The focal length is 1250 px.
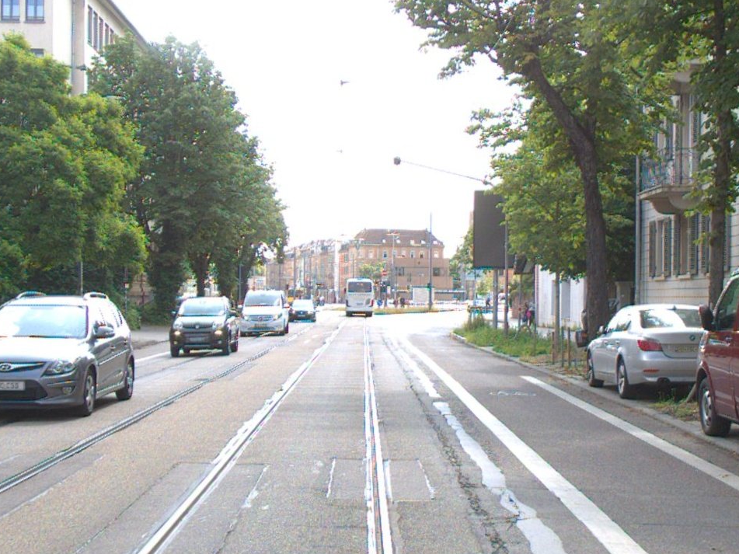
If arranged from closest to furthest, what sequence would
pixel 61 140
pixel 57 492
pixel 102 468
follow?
pixel 57 492
pixel 102 468
pixel 61 140

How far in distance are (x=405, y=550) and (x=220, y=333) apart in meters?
27.7

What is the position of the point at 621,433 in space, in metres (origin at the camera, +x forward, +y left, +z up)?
(15.13, -3.05, -1.80)

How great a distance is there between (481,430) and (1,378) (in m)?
6.05

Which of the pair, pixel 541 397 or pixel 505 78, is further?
pixel 505 78

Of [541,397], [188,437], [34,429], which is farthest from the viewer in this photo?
[541,397]

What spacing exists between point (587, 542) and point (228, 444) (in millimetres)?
5996

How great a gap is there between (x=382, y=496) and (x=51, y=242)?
3162cm

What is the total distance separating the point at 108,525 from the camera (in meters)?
8.37

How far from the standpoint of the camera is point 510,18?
2318 centimetres

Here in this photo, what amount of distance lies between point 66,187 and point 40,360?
24.5m

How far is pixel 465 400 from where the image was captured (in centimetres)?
1954

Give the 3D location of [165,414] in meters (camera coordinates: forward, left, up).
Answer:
(16.43, 2.67, -1.72)

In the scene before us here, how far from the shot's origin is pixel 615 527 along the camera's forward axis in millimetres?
8573

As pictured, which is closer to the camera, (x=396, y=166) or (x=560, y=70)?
(x=560, y=70)

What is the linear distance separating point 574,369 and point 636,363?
759cm

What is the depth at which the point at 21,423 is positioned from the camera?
1525 cm

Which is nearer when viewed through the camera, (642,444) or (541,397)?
(642,444)

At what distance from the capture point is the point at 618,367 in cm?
2019

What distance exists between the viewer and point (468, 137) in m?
43.5

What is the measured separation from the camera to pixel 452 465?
11.7 metres

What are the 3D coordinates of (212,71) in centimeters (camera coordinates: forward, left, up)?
(7174, 892, 1117)

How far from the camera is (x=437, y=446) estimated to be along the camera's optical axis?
1311 cm
